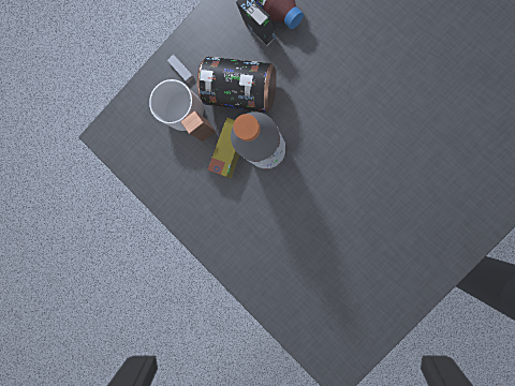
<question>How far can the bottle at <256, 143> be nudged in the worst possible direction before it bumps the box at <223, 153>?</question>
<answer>1cm</answer>
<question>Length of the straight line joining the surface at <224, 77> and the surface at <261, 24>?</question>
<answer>10cm</answer>
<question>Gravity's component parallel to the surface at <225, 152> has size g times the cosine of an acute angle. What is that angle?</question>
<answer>90°</answer>
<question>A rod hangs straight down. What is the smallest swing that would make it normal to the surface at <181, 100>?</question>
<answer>0°</answer>
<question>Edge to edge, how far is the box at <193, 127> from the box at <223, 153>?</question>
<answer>2cm</answer>
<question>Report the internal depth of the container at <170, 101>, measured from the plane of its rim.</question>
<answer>5cm</answer>
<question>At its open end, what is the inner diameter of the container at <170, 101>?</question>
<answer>7cm</answer>
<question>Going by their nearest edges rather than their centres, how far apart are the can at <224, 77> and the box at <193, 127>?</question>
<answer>2cm</answer>
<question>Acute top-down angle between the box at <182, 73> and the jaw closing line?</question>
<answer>49°</answer>
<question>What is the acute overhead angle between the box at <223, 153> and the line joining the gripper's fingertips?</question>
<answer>69°</answer>
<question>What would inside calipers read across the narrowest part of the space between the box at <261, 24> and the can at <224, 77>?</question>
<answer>4cm</answer>
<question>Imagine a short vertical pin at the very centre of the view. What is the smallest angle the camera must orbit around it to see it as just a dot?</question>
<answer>11°</answer>
